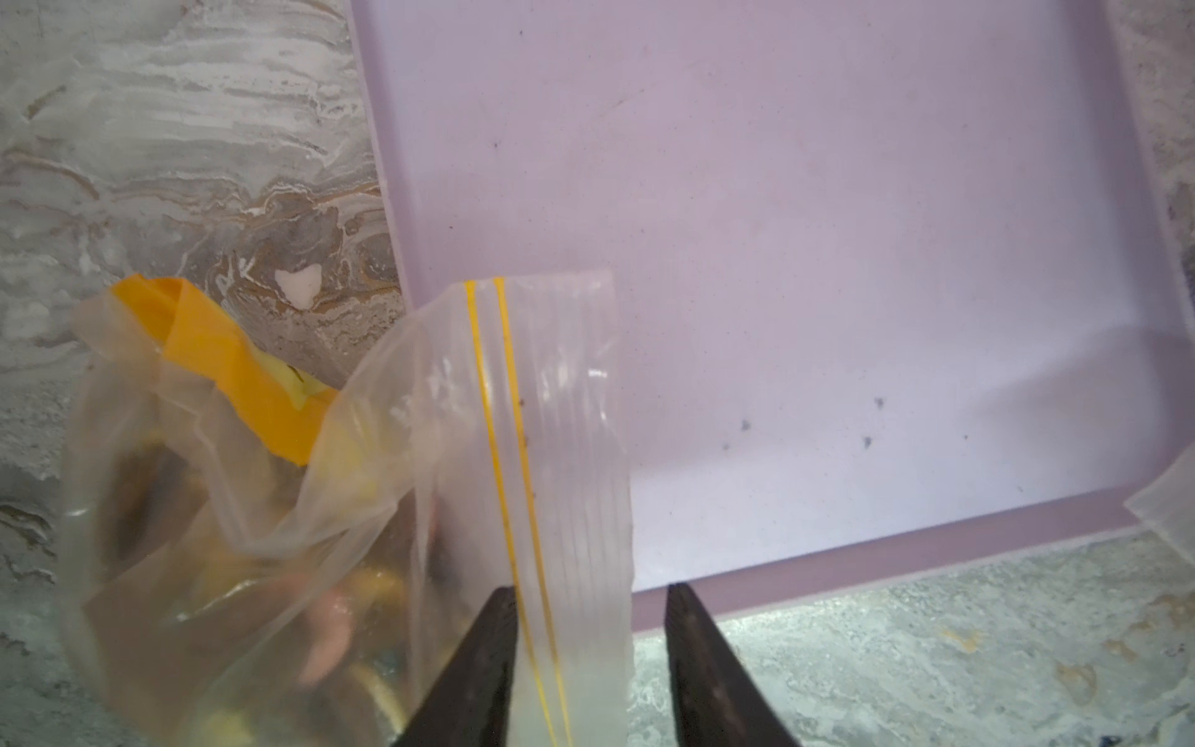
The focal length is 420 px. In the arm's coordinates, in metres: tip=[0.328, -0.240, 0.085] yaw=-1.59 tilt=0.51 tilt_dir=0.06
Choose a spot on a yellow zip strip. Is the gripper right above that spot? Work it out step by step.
Yellow zip strip: at (524, 626)
Where the gripper would land: (600, 510)
Gap right in the image ≈ -0.017 m
Gap up in the image ≈ -0.009 m
Image right, in the arm's axes = (cos(yaw), sin(yaw)) = (cos(-1.59), sin(-1.59)) = (-0.019, -1.000)
Image up, in the arm's axes = (-sin(yaw), cos(yaw)) = (1.000, -0.019)
Move = gap right × image right + gap up × image up = -0.017 × (-0.019, -1.000) + (-0.009) × (1.000, -0.019) = (-0.009, 0.017) m
Target = tip + move = (0.328, -0.240) + (-0.009, 0.017) = (0.319, -0.223) m
Distance to move = √((-0.009)² + 0.017²) = 0.019 m
Lined up (within 0.02 m)? 0.019 < 0.02, so yes
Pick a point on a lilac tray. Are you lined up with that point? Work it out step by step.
Lilac tray: at (856, 188)
Where the gripper would land: (600, 510)
Gap right in the image ≈ 0.099 m
Gap up in the image ≈ 0.117 m
Image right, in the arm's axes = (cos(yaw), sin(yaw)) = (cos(-1.59), sin(-1.59)) = (-0.019, -1.000)
Image up, in the arm's axes = (-sin(yaw), cos(yaw)) = (1.000, -0.019)
Move = gap right × image right + gap up × image up = 0.099 × (-0.019, -1.000) + 0.117 × (1.000, -0.019) = (0.115, -0.101) m
Target = tip + move = (0.328, -0.240) + (0.115, -0.101) = (0.443, -0.341) m
Distance to move = √(0.115² + (-0.101)²) = 0.153 m
Lined up (within 0.02 m)? 0.153 ≥ 0.02, so no
